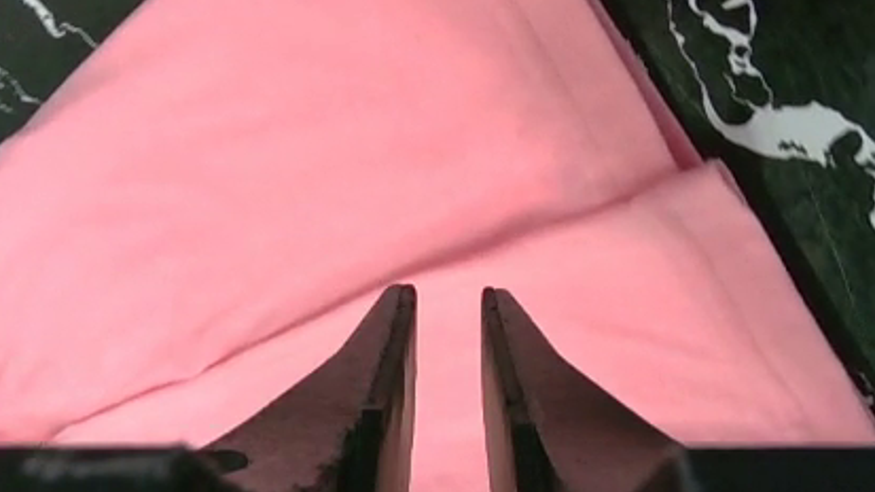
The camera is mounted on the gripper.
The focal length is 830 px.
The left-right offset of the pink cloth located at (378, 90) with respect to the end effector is 0.020 m to the left.
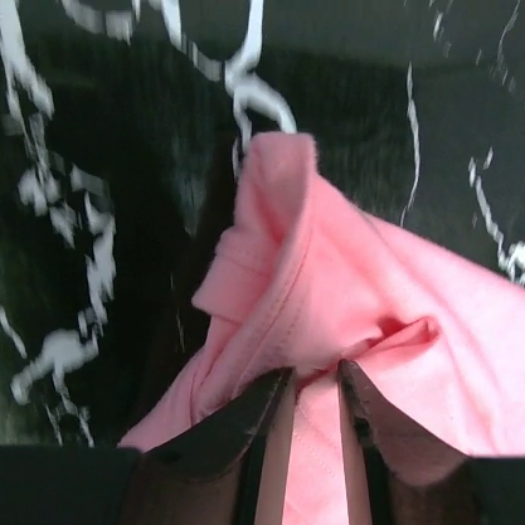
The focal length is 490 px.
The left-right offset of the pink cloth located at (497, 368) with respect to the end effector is 0.072 m to the right.
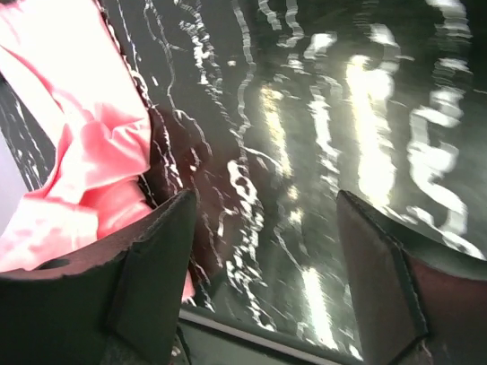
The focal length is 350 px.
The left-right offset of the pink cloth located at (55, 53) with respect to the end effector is 0.259 m to the left.
